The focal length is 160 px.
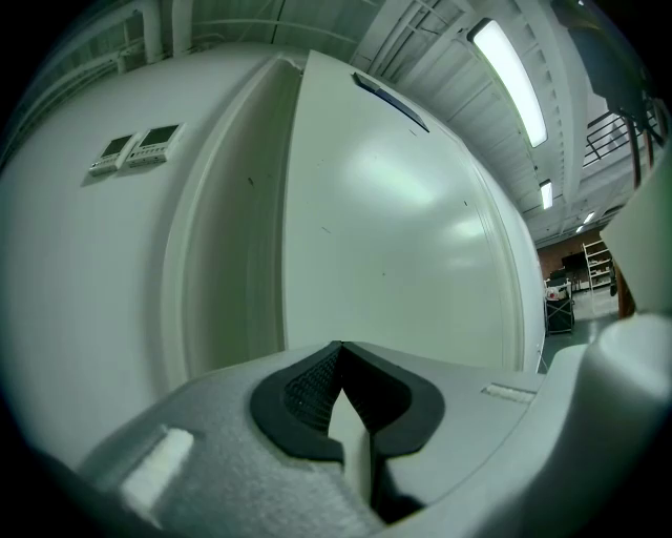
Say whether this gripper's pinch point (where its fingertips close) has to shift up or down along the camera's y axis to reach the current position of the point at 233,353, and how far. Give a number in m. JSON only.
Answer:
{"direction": "down", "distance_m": 0.032}

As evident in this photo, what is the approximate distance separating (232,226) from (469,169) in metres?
0.832

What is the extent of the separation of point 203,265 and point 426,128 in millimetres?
625

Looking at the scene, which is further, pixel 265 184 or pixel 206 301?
pixel 265 184

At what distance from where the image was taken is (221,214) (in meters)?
0.146

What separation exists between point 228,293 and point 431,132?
0.630 m

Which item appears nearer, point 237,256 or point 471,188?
point 237,256

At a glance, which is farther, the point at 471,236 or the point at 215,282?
the point at 471,236

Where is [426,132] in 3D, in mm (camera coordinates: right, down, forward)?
(254, -375, 333)

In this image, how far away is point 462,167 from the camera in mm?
421

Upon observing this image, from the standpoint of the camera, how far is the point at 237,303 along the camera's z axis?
136 mm

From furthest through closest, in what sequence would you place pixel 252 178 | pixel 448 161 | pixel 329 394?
pixel 448 161
pixel 252 178
pixel 329 394

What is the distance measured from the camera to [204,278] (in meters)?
0.128

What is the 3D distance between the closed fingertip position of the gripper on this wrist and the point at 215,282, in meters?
0.134

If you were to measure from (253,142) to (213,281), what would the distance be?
0.652 ft

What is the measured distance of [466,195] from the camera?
0.340 meters

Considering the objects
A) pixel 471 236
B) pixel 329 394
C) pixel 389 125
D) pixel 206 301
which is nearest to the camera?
pixel 329 394

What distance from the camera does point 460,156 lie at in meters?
0.472

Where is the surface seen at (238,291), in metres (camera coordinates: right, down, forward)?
(-0.096, 0.026, 0.139)

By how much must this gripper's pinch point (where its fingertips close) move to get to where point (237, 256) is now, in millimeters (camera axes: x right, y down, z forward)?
(-109, -62, 35)

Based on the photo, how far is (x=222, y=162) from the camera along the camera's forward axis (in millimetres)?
157

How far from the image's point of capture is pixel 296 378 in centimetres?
6.2

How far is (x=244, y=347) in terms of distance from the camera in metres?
0.129

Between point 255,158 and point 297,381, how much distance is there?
24.5cm

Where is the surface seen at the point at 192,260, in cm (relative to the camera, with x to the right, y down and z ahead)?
(-14.6, -0.5, 12.7)

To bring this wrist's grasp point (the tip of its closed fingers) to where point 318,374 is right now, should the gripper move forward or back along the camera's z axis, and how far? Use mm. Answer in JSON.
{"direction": "back", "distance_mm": 34}

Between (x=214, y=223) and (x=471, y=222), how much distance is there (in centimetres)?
48.6
